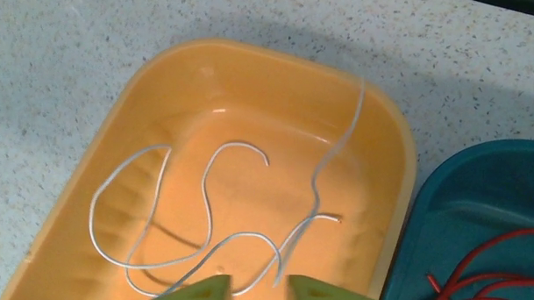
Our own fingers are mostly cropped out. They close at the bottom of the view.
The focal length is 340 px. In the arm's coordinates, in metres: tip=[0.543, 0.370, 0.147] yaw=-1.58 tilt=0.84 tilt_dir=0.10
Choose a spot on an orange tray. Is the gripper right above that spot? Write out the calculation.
Orange tray: pixel (207, 93)
Going straight down, the gripper lands at: (284, 297)
Gap right in the picture ≈ -0.046 m
Gap up in the picture ≈ 0.129 m
Picture right, in the arm's axes = (cos(yaw), sin(yaw)) = (cos(-1.58), sin(-1.58)) = (-0.009, -1.000)
Picture up, in the arm's axes = (-sin(yaw), cos(yaw)) = (1.000, -0.009)
Move = gap right × picture right + gap up × picture up = -0.046 × (-0.009, -1.000) + 0.129 × (1.000, -0.009) = (0.129, 0.045) m
New position = tip + move = (0.543, 0.370) + (0.129, 0.045) = (0.672, 0.415) m
Distance to move = √(0.129² + 0.045²) = 0.137 m
Lined up (within 0.02 m)? 0.137 ≥ 0.02, so no
